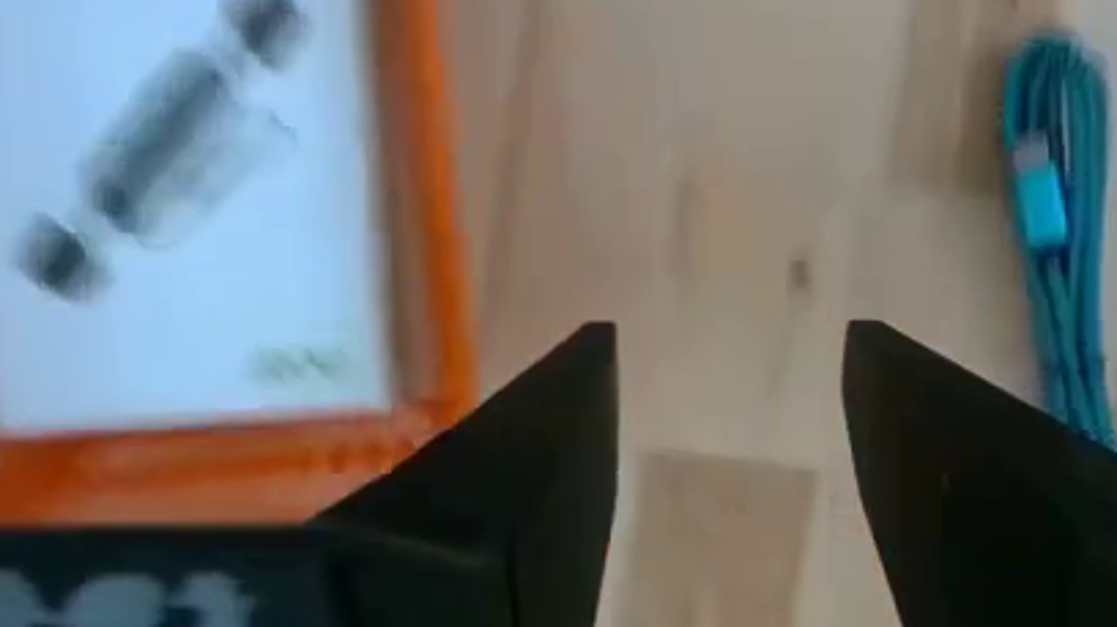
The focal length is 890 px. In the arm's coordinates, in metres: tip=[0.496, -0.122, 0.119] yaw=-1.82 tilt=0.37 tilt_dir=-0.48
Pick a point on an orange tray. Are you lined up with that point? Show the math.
Orange tray: at (422, 119)
Where the gripper would land: (659, 288)
Gap right in the image ≈ -0.055 m
Gap up in the image ≈ 0.041 m
Image right, in the arm's axes = (cos(yaw), sin(yaw)) = (cos(-1.82), sin(-1.82)) = (-0.247, -0.969)
Image up, in the arm's axes = (-sin(yaw), cos(yaw)) = (0.969, -0.247)
Move = gap right × image right + gap up × image up = -0.055 × (-0.247, -0.969) + 0.041 × (0.969, -0.247) = (0.053, 0.043) m
Target = tip + move = (0.496, -0.122) + (0.053, 0.043) = (0.549, -0.079) m
Distance to move = √(0.053² + 0.043²) = 0.068 m
Lined up (within 0.02 m)? 0.068 ≥ 0.02, so no
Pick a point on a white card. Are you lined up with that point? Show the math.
White card: at (149, 132)
Where the gripper would land: (659, 288)
Gap right in the image ≈ -0.109 m
Gap up in the image ≈ 0.036 m
Image right, in the arm's axes = (cos(yaw), sin(yaw)) = (cos(-1.82), sin(-1.82)) = (-0.247, -0.969)
Image up, in the arm's axes = (-sin(yaw), cos(yaw)) = (0.969, -0.247)
Move = gap right × image right + gap up × image up = -0.109 × (-0.247, -0.969) + 0.036 × (0.969, -0.247) = (0.062, 0.097) m
Target = tip + move = (0.496, -0.122) + (0.062, 0.097) = (0.558, -0.025) m
Distance to move = √(0.062² + 0.097²) = 0.115 m
Lined up (within 0.02 m)? 0.115 ≥ 0.02, so no
